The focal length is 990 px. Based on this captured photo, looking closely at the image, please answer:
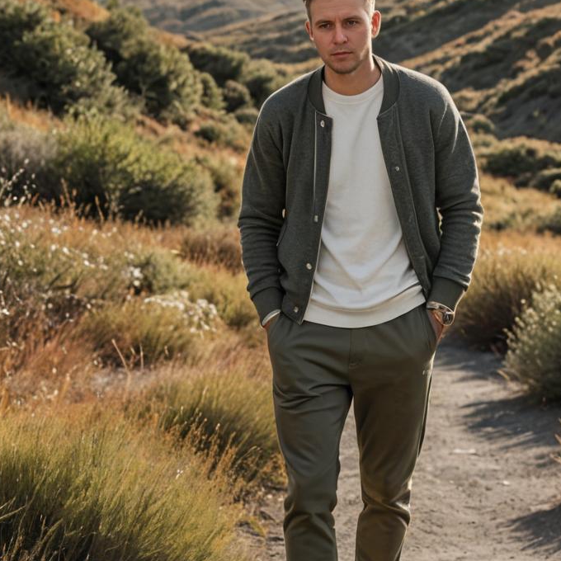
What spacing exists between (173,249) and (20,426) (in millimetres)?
6982

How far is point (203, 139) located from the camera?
2171 centimetres

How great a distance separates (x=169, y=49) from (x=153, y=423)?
21.1 metres

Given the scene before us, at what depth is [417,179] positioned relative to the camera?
333 cm

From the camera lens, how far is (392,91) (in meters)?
3.33

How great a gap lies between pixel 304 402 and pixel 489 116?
41.9 metres

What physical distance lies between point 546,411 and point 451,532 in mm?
2701

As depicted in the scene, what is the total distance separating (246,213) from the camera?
3554 mm

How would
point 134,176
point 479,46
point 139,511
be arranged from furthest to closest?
point 479,46 → point 134,176 → point 139,511

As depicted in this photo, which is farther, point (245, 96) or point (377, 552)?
point (245, 96)

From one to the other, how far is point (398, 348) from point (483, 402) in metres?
5.54

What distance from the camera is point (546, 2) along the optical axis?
63636 millimetres

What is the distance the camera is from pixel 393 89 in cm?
334

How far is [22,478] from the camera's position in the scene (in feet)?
12.8

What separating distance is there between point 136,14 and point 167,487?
2354 cm

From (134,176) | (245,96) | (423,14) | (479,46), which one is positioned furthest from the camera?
(423,14)

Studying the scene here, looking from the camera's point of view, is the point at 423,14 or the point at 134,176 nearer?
the point at 134,176

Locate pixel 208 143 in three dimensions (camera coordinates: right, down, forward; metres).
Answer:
(-1.54, -2.93, 21.32)

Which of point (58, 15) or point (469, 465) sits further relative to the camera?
point (58, 15)

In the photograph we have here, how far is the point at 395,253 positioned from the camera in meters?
3.36

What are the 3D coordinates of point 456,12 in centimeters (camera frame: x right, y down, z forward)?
(1214, -1841, 6872)

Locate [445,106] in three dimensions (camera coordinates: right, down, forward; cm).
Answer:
(56, -59, 339)

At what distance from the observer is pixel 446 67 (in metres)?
54.5
